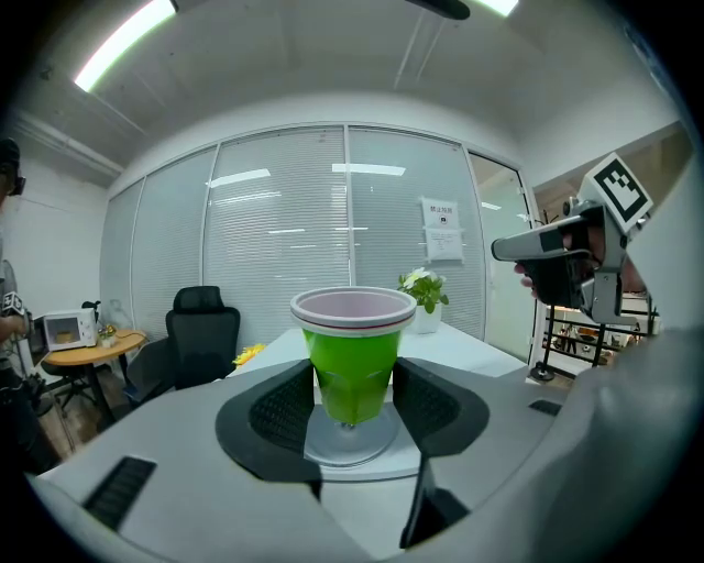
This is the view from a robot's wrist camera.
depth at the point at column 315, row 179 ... 108.4 centimeters.
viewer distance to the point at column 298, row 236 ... 107.1 centimeters.
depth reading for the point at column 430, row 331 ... 35.2 centimeters.
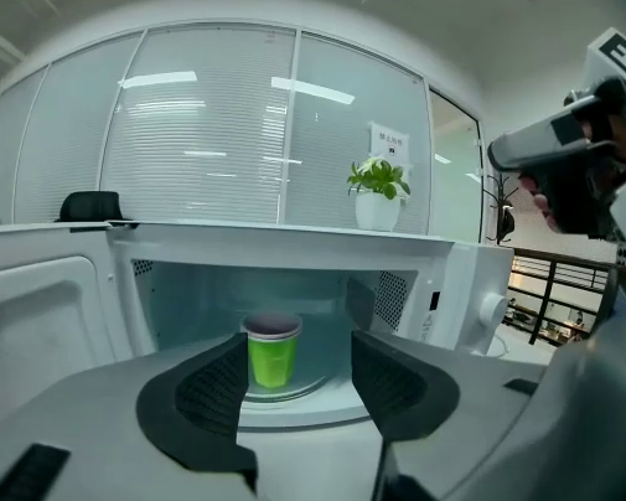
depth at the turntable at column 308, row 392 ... 22.5 centimeters.
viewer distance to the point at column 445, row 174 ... 142.0 centimeters.
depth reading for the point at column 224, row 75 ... 78.3 centimeters.
